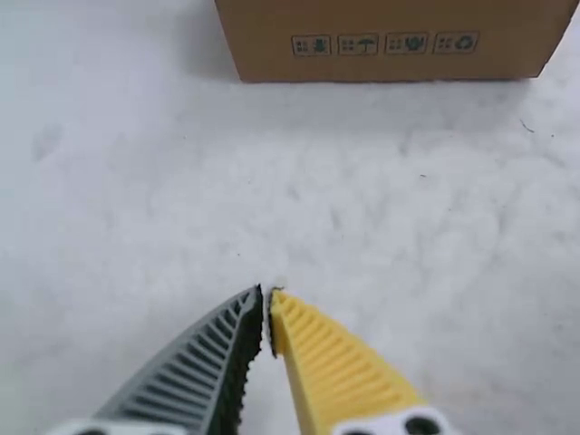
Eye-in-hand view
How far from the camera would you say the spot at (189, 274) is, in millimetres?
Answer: 191 mm.
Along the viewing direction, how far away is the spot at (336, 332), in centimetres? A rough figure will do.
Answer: 11 cm.
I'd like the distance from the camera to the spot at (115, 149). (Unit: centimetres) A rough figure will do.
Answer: 23 cm.
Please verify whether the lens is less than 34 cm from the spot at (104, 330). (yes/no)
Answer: Yes.
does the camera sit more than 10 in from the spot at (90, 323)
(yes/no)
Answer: No.
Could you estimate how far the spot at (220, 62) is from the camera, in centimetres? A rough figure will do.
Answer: 26 cm.
